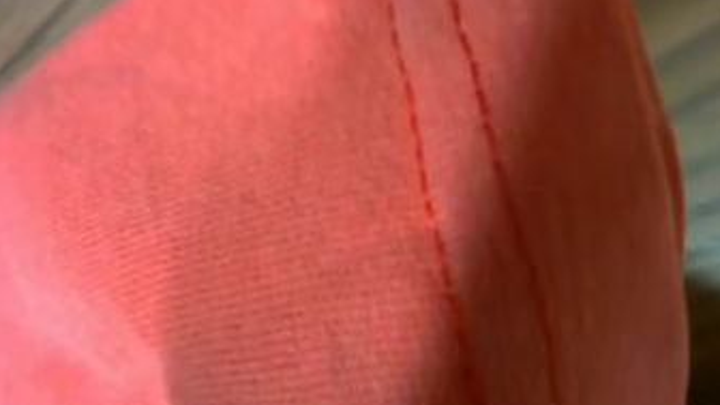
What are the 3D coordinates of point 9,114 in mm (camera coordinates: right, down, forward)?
(-64, -16, 139)

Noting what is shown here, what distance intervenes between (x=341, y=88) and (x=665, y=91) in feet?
0.175

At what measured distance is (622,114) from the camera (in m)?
0.109

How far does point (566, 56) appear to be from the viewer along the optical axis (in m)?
0.108

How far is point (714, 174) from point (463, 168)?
43 millimetres

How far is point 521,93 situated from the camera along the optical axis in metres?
0.109

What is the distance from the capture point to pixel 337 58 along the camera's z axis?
0.118 metres

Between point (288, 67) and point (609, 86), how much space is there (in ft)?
0.175

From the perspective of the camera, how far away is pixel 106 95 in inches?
5.25

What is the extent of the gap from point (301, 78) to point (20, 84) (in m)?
0.056

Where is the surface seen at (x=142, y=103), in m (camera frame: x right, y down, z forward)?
(-0.038, -0.018, 0.132)

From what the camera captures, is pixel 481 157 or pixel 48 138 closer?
pixel 481 157

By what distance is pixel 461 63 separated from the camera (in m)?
0.110

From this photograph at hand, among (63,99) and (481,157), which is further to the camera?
(63,99)

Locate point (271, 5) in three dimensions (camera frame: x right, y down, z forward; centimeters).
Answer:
(-1.4, -3.3, 12.1)

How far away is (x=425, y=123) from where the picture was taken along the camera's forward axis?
4.45 inches

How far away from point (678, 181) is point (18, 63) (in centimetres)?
12.3

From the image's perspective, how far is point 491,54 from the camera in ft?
0.358

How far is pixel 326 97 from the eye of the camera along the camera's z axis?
119 millimetres
